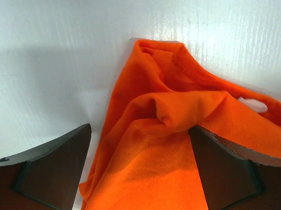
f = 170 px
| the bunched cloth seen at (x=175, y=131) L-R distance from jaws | Right: 0.03m. |
